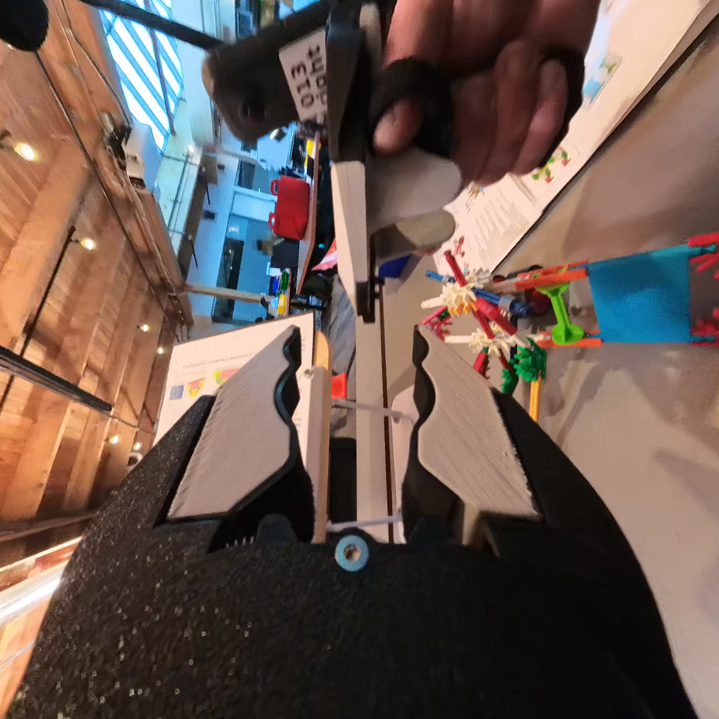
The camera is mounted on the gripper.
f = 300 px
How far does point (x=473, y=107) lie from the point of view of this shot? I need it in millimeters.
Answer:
140 millimeters
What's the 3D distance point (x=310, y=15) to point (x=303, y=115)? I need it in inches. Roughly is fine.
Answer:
2 inches
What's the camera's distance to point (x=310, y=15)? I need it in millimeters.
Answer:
165 millimeters
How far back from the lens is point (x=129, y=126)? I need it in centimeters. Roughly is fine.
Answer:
364 centimeters
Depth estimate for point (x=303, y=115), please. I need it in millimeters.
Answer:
200 millimeters
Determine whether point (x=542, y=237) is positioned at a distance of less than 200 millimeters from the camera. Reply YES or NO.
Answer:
NO
